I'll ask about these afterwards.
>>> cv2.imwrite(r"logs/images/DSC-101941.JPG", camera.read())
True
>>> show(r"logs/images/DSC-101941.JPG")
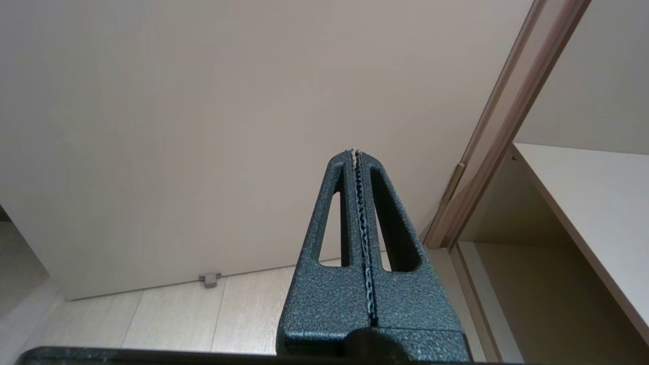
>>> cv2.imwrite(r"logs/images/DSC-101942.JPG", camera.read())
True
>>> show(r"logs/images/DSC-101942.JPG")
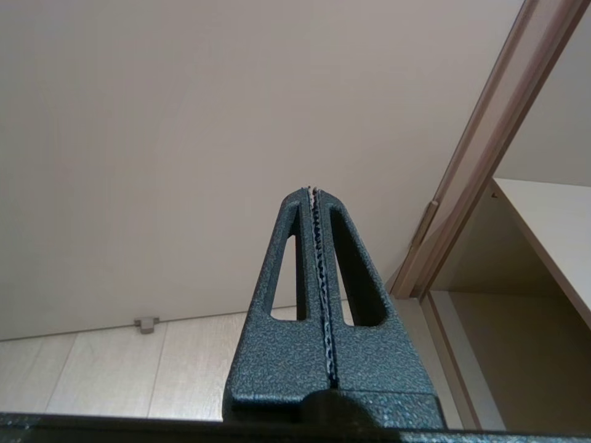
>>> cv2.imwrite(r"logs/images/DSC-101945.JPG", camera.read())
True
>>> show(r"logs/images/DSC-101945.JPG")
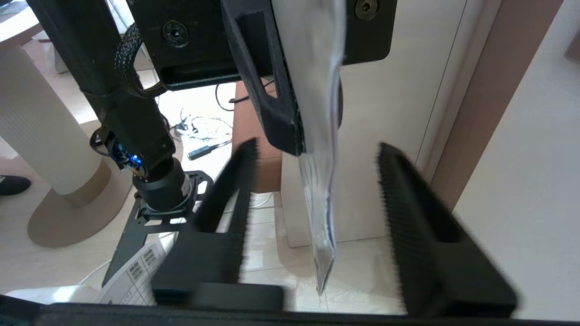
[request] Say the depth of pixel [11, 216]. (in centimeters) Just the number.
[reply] 123.3
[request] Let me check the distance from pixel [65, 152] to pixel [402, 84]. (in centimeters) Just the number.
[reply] 119.4
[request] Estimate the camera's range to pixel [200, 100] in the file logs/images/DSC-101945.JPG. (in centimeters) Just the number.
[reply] 166.3
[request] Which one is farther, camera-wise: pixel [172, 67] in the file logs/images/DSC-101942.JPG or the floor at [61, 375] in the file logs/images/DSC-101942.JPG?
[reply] floor at [61, 375] in the file logs/images/DSC-101942.JPG
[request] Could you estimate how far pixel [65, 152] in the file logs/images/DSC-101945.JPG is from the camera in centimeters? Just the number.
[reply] 108.9
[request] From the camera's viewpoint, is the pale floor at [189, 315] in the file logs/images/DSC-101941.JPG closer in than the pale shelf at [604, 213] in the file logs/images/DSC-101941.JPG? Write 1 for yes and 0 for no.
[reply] 0
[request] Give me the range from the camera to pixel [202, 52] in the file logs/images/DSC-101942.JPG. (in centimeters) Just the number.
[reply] 50.8
